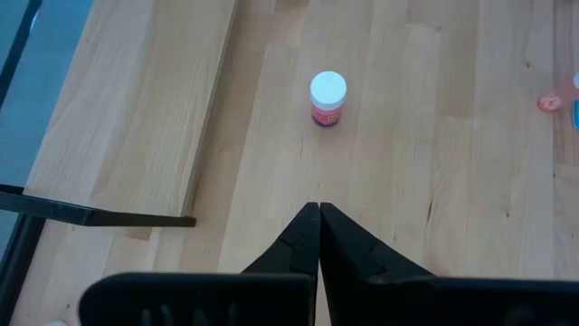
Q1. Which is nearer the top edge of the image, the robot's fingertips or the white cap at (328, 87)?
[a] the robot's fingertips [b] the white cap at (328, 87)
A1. b

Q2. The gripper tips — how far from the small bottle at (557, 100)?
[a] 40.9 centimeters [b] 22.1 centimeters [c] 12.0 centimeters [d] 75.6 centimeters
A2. a

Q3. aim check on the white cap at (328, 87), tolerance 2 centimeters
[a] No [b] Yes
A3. a

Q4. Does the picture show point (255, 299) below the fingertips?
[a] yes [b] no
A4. a

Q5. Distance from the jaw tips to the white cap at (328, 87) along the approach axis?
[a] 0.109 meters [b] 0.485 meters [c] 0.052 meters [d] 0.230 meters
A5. d

